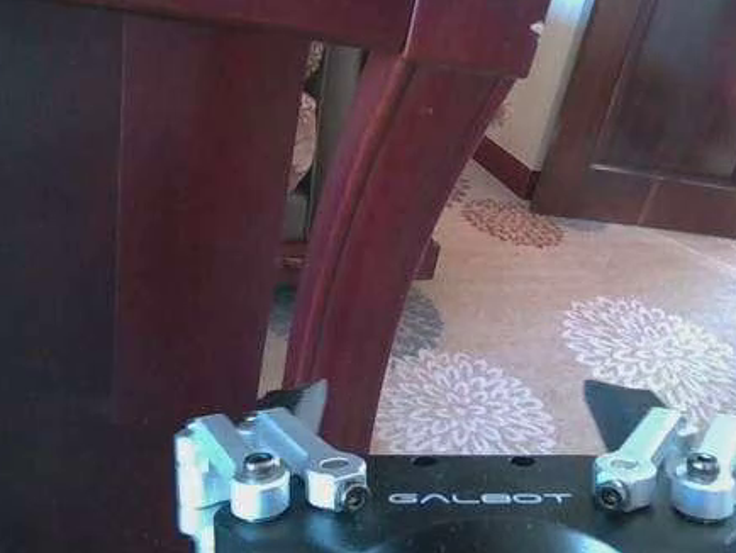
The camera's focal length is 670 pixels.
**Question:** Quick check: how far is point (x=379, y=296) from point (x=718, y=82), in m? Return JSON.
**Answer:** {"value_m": 1.83}

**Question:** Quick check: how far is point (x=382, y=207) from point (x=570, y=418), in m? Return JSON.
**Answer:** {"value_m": 0.90}

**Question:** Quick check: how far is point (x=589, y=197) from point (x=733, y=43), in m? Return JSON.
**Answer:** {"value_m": 0.59}

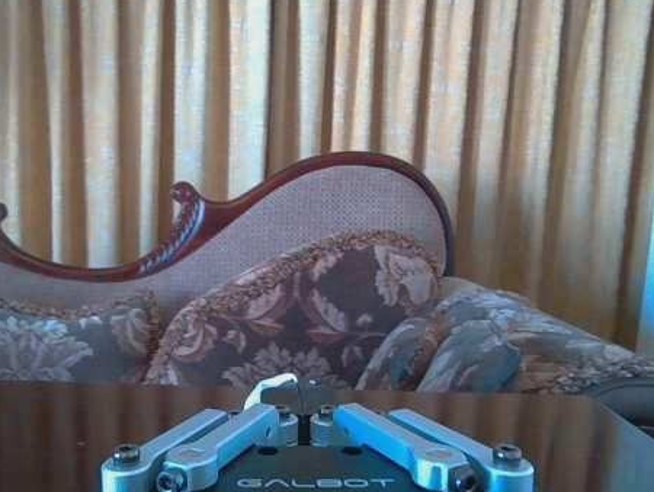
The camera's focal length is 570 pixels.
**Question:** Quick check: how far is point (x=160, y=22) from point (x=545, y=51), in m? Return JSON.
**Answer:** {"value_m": 1.48}

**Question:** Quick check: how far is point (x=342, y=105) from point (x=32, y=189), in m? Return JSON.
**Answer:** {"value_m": 1.24}

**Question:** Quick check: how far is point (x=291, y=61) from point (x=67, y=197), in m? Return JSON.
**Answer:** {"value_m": 1.00}

